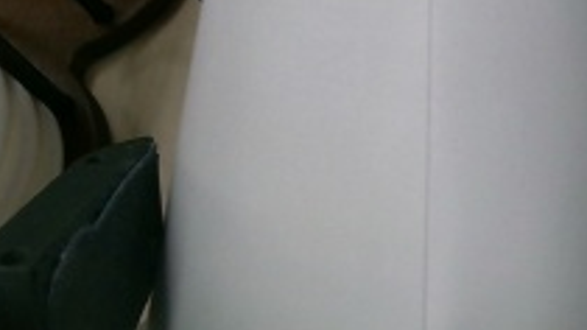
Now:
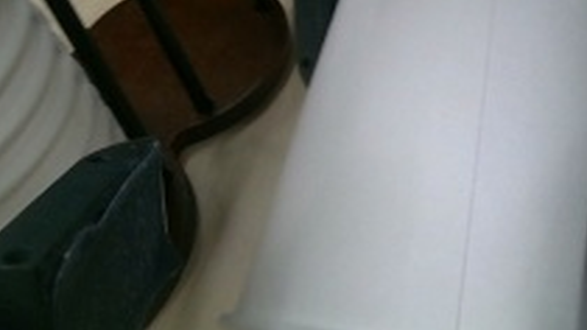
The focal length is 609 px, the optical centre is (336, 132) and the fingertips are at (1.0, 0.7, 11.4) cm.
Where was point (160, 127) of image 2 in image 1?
[53, 44]
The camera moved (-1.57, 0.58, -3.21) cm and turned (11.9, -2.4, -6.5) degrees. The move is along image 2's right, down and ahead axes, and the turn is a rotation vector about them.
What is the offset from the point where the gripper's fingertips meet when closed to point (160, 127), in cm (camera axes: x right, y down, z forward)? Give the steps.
Match in image 1: (53, 44)
Lens distortion: small
Corrected for the turn = (53, 44) rotated by (-11.9, 2.4, 6.5) degrees = (91, 142)
Shift in x = 91 - 160 = -69 px
Pixels from centre = 91 - 336 = -245 px
Depth = (focal length · move right - pixels from centre · move ahead) / shift = (609 · (-1.57) - (-245) · (-3.21)) / (-69) = (-956.13 - 786.45) / (-69) = -1742.58 / (-69) = 25.3 cm
Right of the camera = (x - centre x) · depth / focal length = (160 - 336) · 25.3 / 609 = -7.3 cm
Down from the camera = (y - centre y) · depth / focal length = (127 - 132) · 25.3 / 609 = -0.2 cm
From the fingertips = (right, down, depth) - fingertips = (-7.3, -0.2, 25.3) - (1.0, 0.7, 11.4) = (-8.3, -0.9, 13.9) cm
Would the fingertips close on that exact spot? no
